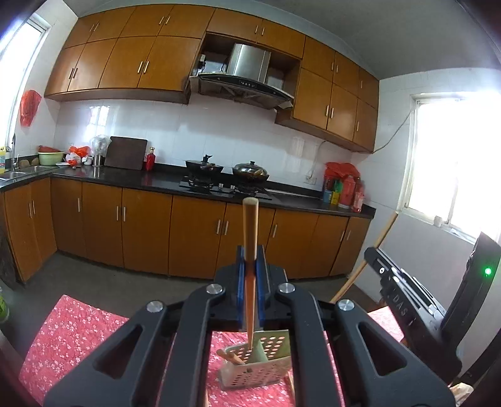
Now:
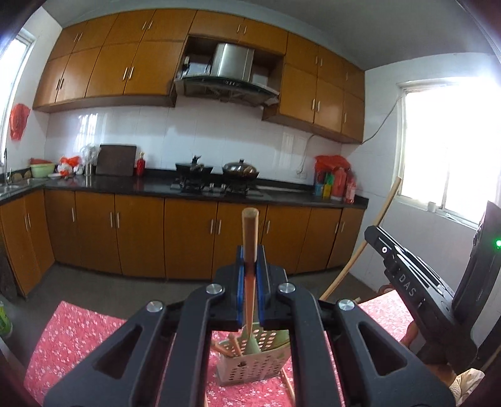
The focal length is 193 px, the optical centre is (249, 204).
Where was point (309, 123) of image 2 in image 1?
[322, 129]
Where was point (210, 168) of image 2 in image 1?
[221, 168]
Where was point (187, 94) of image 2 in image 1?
[201, 91]
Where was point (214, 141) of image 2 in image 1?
[225, 141]
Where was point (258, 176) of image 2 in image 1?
[268, 179]
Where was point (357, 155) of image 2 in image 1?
[366, 164]
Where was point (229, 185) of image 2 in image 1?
[238, 186]
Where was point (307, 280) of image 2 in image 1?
[310, 286]
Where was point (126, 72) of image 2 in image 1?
[141, 66]
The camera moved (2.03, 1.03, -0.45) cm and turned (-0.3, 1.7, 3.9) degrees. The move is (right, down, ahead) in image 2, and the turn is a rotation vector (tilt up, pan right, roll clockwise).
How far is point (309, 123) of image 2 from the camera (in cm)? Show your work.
Match in image 1: (322, 129)
Lens distortion: too large to triangulate
Estimated depth: about 160.4 cm
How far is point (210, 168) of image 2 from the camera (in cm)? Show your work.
Match in image 1: (221, 168)
Lens distortion: small
Without the rotation = (221, 168) rotated by (0.3, -1.7, -3.9) degrees = (213, 169)
Shift in x = 213 - 210 = 3 px, too small to triangulate
Estimated depth: about 146.7 cm
